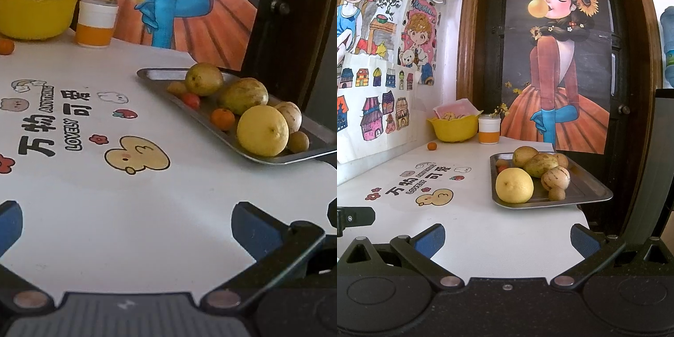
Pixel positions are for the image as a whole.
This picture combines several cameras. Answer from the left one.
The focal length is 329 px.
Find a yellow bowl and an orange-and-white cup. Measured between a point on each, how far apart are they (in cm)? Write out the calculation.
Yellow bowl: pixel (32, 12), depth ≈ 56.9 cm
Orange-and-white cup: pixel (96, 22), depth ≈ 64.1 cm
Offset across the image ≈ 11.4 cm
Depth offset = 64.1 - 56.9 = 7.2 cm
Distance = sqrt(offset across the image^2 + depth offset^2) = sqrt(11.4^2 + 7.2^2) = 13.5 cm
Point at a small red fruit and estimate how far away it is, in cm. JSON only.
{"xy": [191, 101], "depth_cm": 41.6}
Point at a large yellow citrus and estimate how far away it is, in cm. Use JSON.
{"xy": [263, 130], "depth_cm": 29.4}
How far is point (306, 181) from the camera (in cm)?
30.2
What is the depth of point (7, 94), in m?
0.370
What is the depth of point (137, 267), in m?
0.175
